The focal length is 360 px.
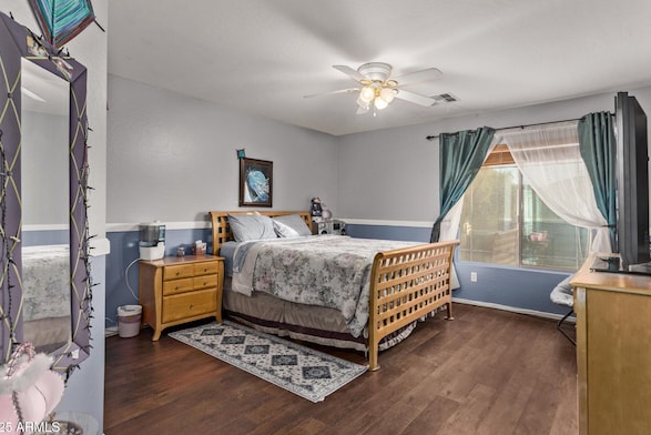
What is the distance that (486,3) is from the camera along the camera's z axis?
2071 mm

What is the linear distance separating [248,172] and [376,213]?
1982 mm

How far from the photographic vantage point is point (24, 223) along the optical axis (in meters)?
1.16

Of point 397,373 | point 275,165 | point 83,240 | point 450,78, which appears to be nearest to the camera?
point 83,240

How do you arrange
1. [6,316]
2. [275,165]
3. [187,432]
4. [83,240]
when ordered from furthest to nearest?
1. [275,165]
2. [187,432]
3. [83,240]
4. [6,316]

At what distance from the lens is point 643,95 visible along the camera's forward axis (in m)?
3.38

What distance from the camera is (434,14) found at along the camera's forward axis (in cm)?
219

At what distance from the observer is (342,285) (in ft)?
9.53

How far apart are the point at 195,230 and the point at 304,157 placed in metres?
1.98

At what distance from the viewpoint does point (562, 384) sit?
243 centimetres

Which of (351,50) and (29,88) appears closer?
(29,88)

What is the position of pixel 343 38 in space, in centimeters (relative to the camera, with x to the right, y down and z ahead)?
(12, -124, 249)

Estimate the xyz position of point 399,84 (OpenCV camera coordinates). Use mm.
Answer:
(645, -1147, 3108)

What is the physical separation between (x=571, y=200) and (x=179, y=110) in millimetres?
4250

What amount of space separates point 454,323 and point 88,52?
3.67m

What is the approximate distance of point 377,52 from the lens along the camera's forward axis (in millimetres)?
2703

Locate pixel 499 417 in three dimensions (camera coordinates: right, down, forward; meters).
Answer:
(0.99, 1.14, 2.06)

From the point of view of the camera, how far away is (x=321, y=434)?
191 centimetres

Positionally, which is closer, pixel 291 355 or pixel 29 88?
pixel 29 88

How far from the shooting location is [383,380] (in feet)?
8.22

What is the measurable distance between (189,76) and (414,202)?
3.17m

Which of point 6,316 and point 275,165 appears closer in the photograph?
point 6,316

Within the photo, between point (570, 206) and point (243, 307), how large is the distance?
11.6 ft
